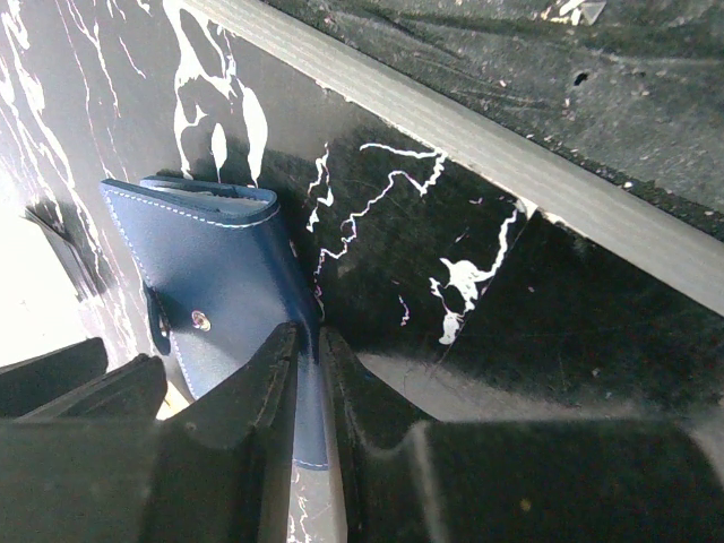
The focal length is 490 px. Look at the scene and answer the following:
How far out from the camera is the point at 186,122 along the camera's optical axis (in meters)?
0.140

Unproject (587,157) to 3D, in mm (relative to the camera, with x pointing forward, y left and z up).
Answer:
(85, -37, 19)

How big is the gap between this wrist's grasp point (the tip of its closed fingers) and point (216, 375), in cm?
5.9

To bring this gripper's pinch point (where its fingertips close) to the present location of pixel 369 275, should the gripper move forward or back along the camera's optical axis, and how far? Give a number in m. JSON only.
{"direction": "back", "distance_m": 0.026}

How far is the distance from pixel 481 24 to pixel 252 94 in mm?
55

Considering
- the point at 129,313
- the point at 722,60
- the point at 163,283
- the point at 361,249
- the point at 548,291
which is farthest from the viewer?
the point at 129,313

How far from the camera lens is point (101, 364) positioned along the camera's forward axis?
178mm

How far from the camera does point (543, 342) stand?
98 mm

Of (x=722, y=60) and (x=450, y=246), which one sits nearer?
(x=722, y=60)

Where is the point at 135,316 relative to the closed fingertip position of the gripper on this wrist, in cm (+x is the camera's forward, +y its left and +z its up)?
(14.5, 12.5, -0.9)

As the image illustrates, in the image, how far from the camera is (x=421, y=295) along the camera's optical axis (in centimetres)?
11.4

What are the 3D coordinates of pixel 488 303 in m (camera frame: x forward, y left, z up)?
(0.102, -0.025, -0.007)

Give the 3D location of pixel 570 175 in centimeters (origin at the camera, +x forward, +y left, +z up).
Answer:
(8.6, -3.5, 1.6)

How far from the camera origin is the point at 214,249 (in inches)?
5.33

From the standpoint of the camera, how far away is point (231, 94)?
12.1 centimetres

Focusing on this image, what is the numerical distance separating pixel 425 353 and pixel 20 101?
0.787ft

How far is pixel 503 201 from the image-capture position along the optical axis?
8.8 centimetres

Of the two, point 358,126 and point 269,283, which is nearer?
point 358,126

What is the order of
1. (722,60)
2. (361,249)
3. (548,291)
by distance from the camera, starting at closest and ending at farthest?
(722,60) < (548,291) < (361,249)

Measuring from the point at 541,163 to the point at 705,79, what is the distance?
24mm

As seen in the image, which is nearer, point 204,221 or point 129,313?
point 204,221

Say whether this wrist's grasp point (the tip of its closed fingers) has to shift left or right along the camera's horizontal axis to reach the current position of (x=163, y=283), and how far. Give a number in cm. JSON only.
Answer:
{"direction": "left", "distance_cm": 5.3}

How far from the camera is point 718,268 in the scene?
7.7 cm

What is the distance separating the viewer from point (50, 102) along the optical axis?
0.204m

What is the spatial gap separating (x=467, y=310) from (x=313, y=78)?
0.191 feet

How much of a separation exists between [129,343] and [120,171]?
193 millimetres
